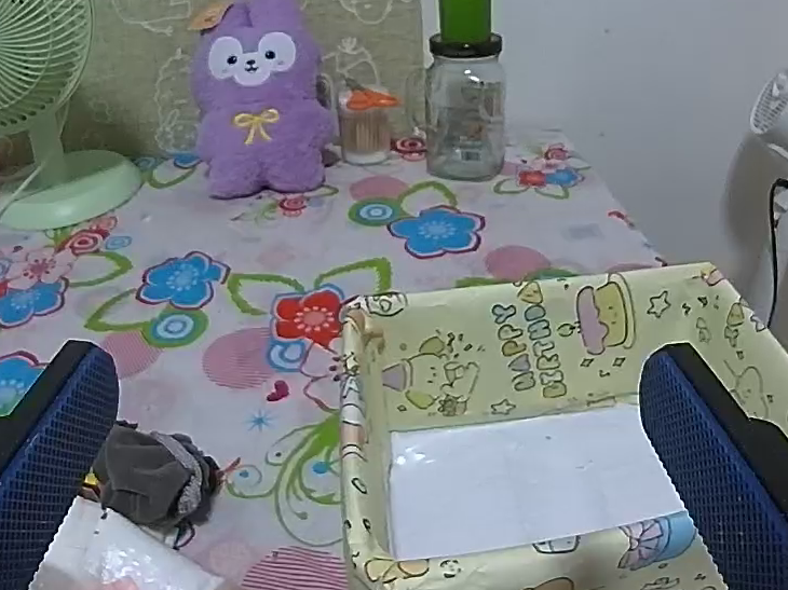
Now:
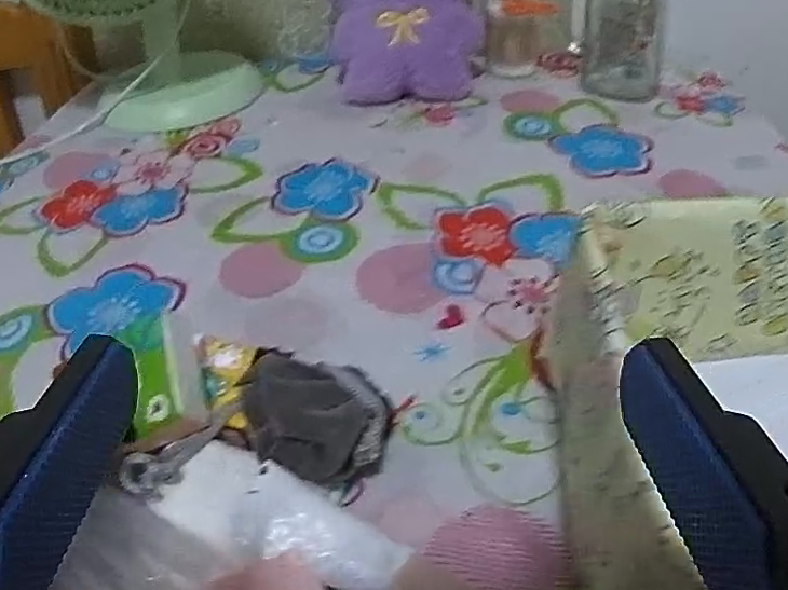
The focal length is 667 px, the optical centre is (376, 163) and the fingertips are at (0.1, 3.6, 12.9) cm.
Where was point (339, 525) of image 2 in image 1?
[163, 559]
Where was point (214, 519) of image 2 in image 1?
[71, 553]
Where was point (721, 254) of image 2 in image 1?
[483, 333]
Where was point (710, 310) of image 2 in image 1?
[484, 380]
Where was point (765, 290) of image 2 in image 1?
[536, 360]
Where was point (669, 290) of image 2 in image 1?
[441, 365]
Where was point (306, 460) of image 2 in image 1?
[136, 508]
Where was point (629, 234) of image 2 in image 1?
[391, 322]
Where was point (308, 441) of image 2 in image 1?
[137, 493]
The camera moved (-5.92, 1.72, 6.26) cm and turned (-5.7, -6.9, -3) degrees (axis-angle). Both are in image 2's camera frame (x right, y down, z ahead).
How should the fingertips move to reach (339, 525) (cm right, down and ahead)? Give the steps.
In image 1: (163, 559)
Lens distortion: too large to triangulate
Depth: about 21.0 cm
Right of the camera: about -1.3 cm
Down from the camera: about 12.8 cm
From the fingertips = (right, down, depth) - fingertips = (-1.3, 12.8, 21.0) - (0.1, 3.6, 12.9) = (-1.4, 9.2, 8.1) cm
If I closed now, would that point be between the fingertips? no
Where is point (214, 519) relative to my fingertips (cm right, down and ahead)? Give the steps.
In image 1: (71, 553)
Lens distortion: too large to triangulate
Depth: about 21.8 cm
Right of the camera: about -6.1 cm
Down from the camera: about 13.3 cm
From the fingertips = (right, down, depth) - fingertips = (-6.1, 13.3, 21.8) - (0.1, 3.6, 12.9) = (-6.2, 9.7, 8.9) cm
If I closed now, would that point be between the fingertips? no
